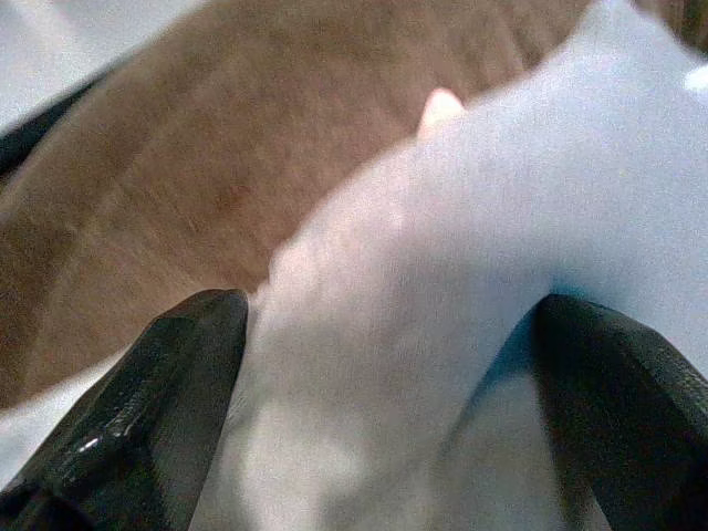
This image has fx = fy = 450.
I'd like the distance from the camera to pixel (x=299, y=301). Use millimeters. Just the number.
98

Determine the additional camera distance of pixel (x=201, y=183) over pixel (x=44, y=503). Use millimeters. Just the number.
204

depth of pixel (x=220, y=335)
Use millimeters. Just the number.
84

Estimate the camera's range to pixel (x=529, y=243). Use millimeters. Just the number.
92

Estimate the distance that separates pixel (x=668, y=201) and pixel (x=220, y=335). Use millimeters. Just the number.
97

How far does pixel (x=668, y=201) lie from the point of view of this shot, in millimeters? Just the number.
97

